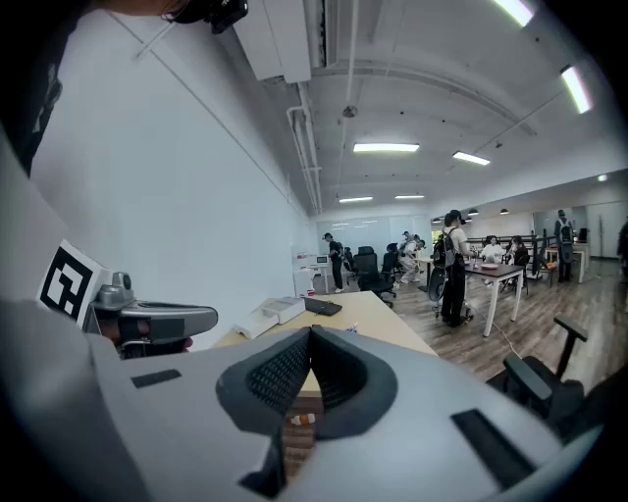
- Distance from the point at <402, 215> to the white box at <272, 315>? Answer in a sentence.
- As the crow flies, the white box at <272, 315> to the point at <402, 215> is 19.0ft.
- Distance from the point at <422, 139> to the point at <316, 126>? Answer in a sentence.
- As the crow flies, the point at <316, 126> to the point at <422, 139> is 8.2ft.
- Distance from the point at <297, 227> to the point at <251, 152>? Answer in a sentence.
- As the crow flies, the point at <251, 152> to the point at <297, 227> is 7.1ft.
